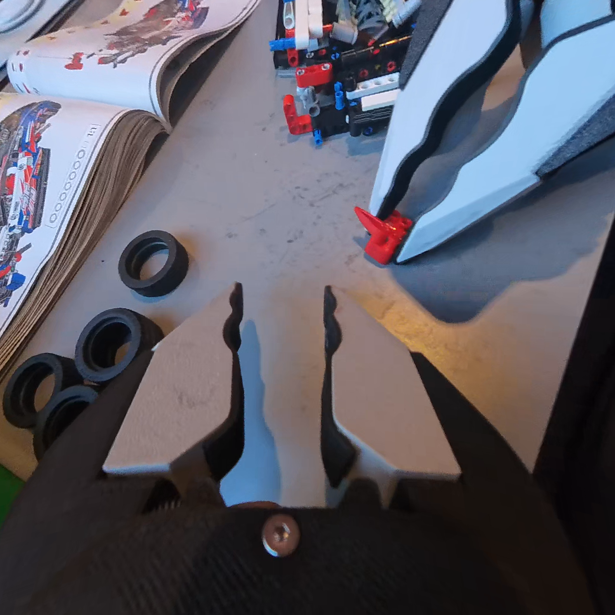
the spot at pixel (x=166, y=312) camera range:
7.4 inches
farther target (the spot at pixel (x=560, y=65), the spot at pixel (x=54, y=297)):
The spot at pixel (x=54, y=297)
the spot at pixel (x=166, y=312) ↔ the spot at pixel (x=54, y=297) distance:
3.7 inches
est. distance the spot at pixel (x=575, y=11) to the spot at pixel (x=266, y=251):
6.1 inches
